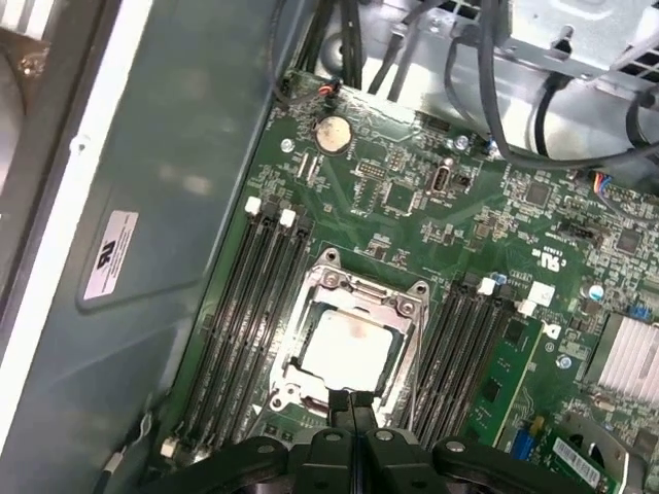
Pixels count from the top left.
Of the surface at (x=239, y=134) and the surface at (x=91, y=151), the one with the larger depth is the surface at (x=239, y=134).
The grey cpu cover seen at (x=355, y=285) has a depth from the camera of 23.4 centimetres.
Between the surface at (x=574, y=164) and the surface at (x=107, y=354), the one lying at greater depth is the surface at (x=574, y=164).
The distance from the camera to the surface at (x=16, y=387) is 9.6 centimetres.
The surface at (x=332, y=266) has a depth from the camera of 23.8 centimetres.
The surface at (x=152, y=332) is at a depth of 19.6 centimetres.
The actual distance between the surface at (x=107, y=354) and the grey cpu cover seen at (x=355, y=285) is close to 12.9 centimetres.
